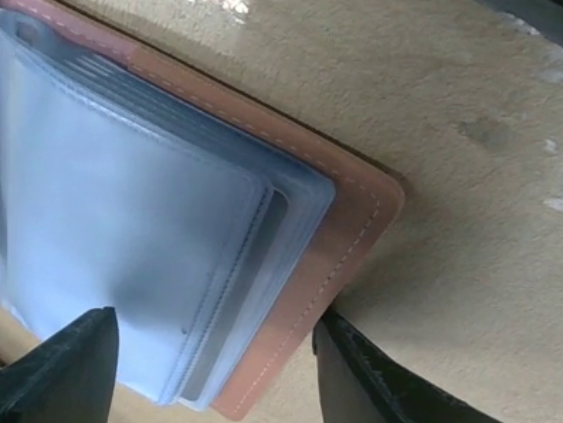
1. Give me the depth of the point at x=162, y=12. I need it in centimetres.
11.1 cm
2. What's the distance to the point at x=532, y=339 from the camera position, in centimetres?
13.4 cm
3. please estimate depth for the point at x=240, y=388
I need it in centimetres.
16.1 cm
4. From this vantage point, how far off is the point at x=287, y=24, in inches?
4.2 in
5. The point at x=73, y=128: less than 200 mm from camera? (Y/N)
Y
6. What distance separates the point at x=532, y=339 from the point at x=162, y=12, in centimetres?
10.2 cm
